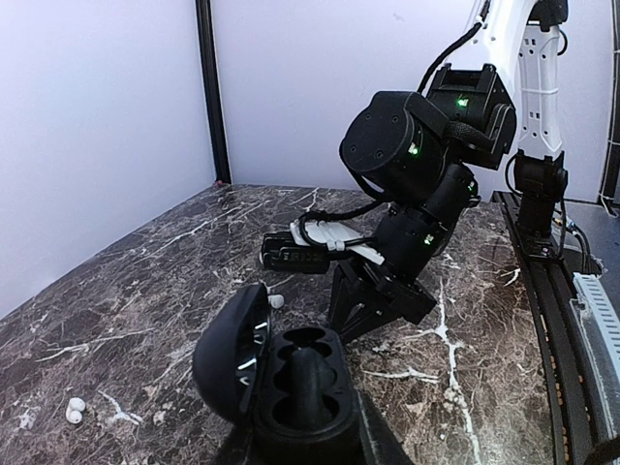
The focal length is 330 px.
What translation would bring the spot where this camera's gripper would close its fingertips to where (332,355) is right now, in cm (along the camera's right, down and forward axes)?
(0.7, -1.9, 0.0)

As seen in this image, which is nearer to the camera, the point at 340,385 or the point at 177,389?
the point at 340,385

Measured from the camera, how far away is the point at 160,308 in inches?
15.49

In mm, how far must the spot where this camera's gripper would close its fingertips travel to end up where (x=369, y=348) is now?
237

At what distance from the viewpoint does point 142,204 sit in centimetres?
68.6

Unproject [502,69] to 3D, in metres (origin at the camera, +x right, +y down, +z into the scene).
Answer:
(0.177, -0.145, 0.231)

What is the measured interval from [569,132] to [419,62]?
37.5 centimetres

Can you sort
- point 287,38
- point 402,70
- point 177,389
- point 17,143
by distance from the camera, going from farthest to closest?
point 287,38 → point 402,70 → point 17,143 → point 177,389

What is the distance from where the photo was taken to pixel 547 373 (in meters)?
0.240

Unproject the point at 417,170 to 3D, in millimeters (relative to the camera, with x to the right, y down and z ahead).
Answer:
(78, -43, 215)

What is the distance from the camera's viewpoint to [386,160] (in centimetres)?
20.5

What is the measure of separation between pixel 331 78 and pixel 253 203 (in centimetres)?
34.3

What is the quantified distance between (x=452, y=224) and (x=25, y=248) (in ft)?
2.055

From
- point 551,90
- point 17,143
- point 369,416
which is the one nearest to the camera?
point 369,416

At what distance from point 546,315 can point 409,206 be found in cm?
23.8

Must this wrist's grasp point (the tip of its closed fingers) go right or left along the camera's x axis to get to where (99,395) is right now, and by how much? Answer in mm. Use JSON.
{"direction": "left", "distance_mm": 206}

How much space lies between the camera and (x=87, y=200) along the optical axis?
0.550 metres

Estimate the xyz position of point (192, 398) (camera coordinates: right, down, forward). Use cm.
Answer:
(-10.0, 15.0, 26.7)

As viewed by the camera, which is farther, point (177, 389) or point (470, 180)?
point (177, 389)

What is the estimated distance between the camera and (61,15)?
1.329ft

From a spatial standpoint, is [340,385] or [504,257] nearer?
[340,385]

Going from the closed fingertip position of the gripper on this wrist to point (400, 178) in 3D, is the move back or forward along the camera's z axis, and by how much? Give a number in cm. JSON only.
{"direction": "forward", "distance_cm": 12.4}

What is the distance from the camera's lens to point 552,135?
0.364m

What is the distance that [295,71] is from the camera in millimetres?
741

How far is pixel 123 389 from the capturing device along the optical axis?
27.3 centimetres

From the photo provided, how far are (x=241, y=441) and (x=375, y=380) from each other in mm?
245

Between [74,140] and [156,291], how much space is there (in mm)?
344
